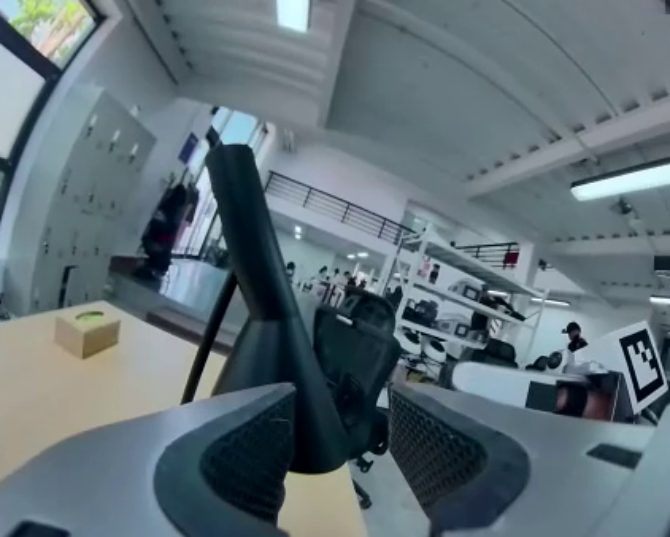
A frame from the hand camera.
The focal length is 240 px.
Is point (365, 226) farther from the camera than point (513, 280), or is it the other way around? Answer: point (365, 226)
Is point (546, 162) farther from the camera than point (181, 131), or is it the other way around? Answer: point (181, 131)
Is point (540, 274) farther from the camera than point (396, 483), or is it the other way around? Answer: point (540, 274)
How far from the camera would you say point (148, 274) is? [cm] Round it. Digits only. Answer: 263
